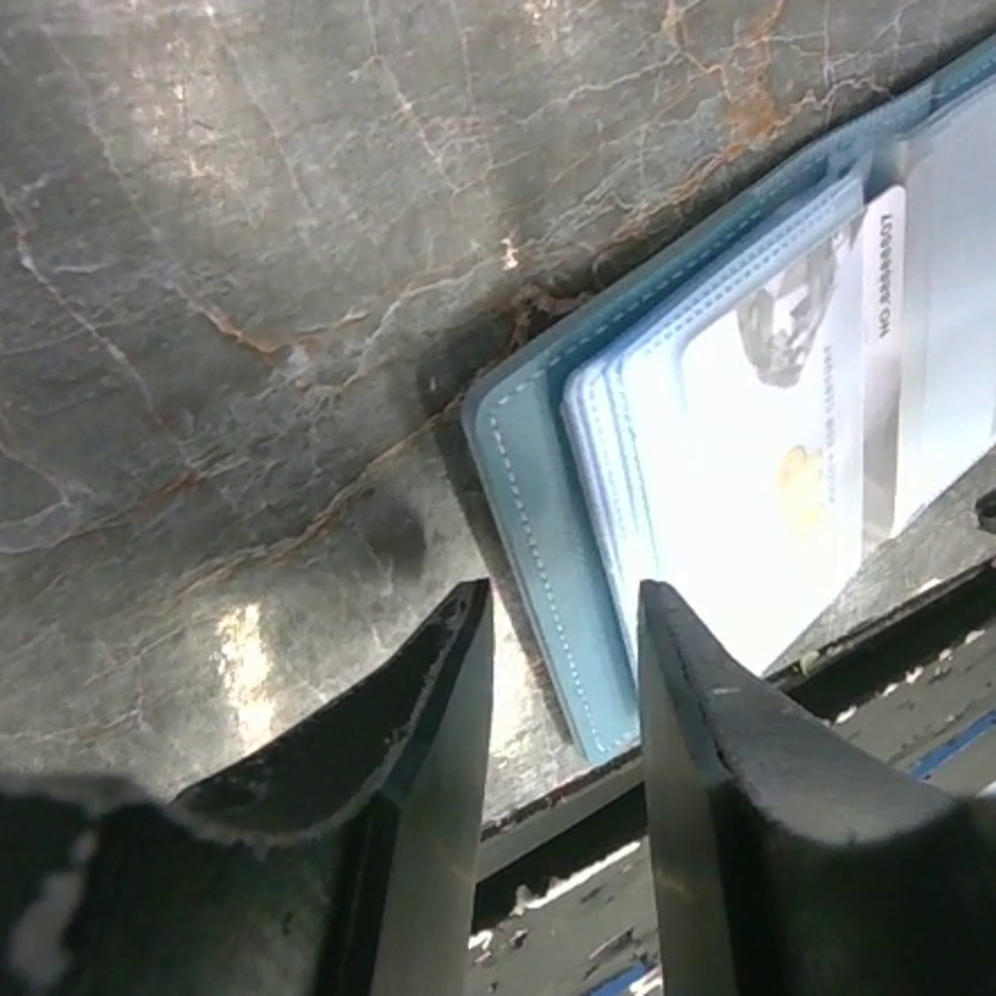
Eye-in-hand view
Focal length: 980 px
### In a y-up frame laid over the photo, is the y component of the offset vector from the grey card near 992,230 toward the whitish card near 744,422 negative or positive?
negative

### Suppose a bug flipped the camera feed horizontally. Would the grey card near 992,230 then show up to the left or right of the whitish card near 744,422?
left

### If something were placed exactly halfway between the grey card near 992,230 and the whitish card near 744,422, would it appear to the right of the grey card near 992,230?
no

